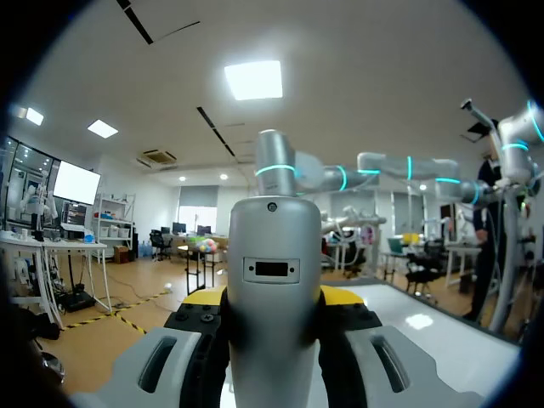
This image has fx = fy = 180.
**In this picture, how far from the camera is the spot at (x=367, y=149)?**
From where the picture was taken, the spot at (x=367, y=149) is about 3.06 m away.

**distance from camera to the spot at (x=425, y=256)?**
Measured from the camera, the spot at (x=425, y=256) is 1.64 m away.

**The spot at (x=367, y=149) from the spot at (x=206, y=184), distance?**
Measured point to point, the spot at (x=367, y=149) and the spot at (x=206, y=184) are 4.74 m apart.

